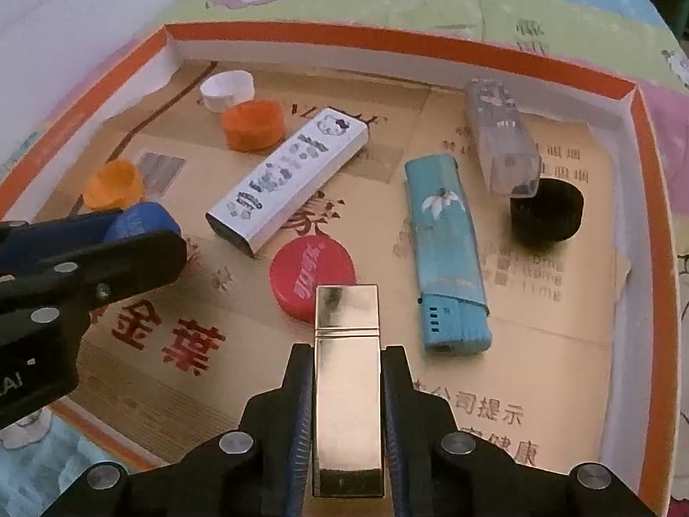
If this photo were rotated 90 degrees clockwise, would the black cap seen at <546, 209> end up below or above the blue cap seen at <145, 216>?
below
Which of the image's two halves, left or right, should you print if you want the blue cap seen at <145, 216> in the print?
left
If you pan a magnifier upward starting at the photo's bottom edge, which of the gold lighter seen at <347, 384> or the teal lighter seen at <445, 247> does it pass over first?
the gold lighter
